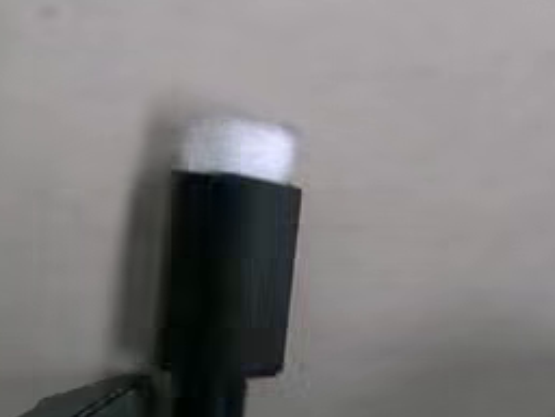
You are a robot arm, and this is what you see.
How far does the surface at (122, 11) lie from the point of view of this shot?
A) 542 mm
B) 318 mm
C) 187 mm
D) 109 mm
D)
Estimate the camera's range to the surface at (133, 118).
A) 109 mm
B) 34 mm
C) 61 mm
A)
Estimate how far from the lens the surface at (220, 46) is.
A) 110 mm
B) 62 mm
A)
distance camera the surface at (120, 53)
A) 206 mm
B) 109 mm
B)
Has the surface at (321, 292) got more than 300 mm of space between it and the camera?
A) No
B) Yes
A)
